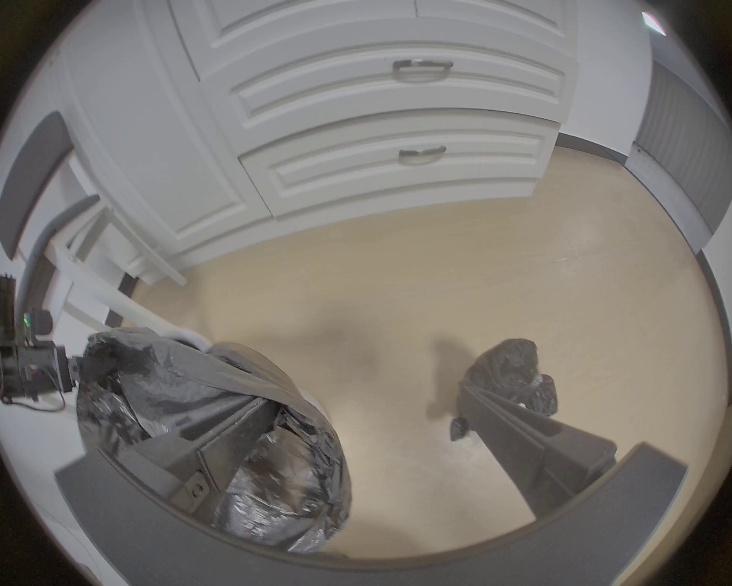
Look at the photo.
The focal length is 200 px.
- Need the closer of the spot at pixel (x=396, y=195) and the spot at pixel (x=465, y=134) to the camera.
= spot at pixel (x=465, y=134)
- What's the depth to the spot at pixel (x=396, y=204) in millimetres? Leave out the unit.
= 515
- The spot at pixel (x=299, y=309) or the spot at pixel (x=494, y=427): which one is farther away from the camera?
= spot at pixel (x=299, y=309)
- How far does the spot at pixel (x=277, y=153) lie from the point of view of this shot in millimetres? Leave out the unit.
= 346
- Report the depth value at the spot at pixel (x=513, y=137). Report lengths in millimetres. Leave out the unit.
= 328
